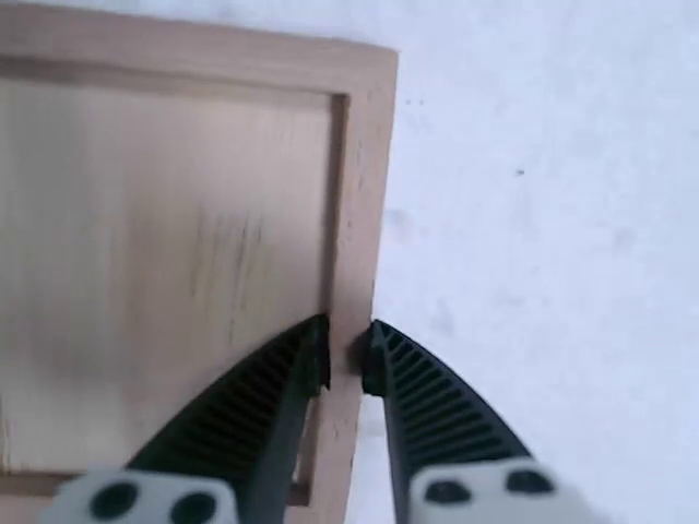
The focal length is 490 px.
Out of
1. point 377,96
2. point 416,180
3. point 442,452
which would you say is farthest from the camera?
point 416,180

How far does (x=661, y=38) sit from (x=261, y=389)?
0.424ft

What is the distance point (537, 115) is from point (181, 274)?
9.9cm

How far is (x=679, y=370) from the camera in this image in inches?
6.19

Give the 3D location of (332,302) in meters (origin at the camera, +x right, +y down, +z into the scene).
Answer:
(-0.007, 0.010, 0.123)

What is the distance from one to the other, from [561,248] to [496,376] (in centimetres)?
4.4

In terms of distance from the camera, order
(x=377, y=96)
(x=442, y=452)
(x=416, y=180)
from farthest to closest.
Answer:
(x=416, y=180), (x=377, y=96), (x=442, y=452)

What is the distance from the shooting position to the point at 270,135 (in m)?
0.11

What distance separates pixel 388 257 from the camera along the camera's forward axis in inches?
5.43

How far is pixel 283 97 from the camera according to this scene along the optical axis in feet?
0.36

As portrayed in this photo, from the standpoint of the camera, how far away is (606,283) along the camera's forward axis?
146 mm

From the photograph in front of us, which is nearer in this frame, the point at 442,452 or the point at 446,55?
the point at 442,452

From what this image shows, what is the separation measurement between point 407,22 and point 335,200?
0.05 metres

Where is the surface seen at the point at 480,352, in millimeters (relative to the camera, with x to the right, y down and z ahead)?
(36, 27, 150)

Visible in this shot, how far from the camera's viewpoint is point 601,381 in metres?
0.16

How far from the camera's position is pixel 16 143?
10.9cm

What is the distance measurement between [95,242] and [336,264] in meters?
0.06

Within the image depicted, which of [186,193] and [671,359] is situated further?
[671,359]

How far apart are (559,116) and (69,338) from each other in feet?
0.45

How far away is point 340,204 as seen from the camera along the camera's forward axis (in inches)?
4.52

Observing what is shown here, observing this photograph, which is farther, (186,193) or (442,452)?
(186,193)

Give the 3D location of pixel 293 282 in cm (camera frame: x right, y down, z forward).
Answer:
(-1.7, 0.5, 12.5)

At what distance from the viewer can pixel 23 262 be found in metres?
0.12
